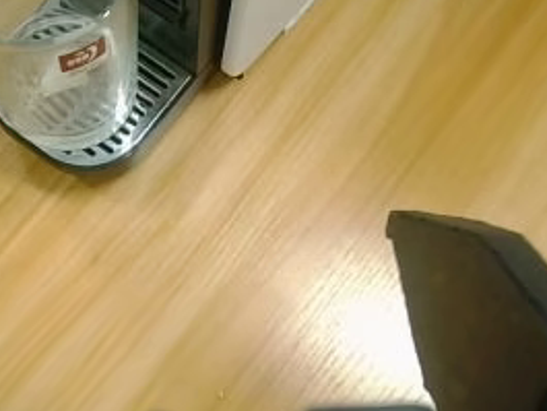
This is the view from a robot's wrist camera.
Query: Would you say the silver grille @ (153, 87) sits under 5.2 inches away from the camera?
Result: nope
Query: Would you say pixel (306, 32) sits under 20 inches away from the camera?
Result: yep
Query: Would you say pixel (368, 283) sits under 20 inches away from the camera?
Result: yep
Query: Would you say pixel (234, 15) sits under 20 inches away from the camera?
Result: yep
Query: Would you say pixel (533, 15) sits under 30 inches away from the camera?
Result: yep
